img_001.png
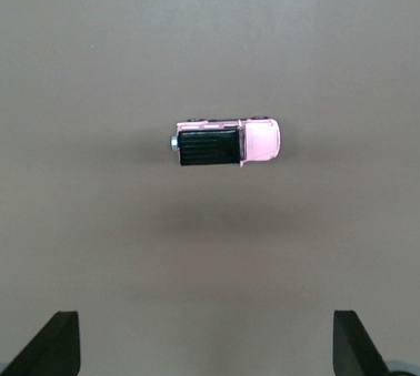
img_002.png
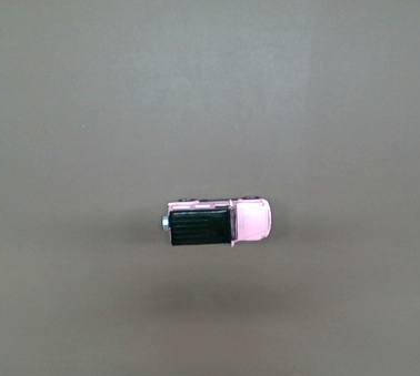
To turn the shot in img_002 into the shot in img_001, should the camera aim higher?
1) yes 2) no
2
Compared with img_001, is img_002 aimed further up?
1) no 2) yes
2
